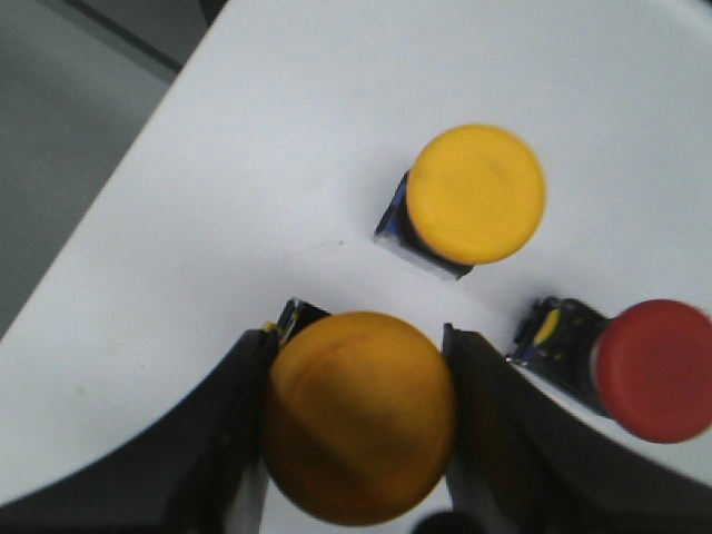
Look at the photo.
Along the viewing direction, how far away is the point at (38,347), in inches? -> 8.1 inches
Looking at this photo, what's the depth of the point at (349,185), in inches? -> 8.7 inches
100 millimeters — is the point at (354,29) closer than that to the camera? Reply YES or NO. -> NO
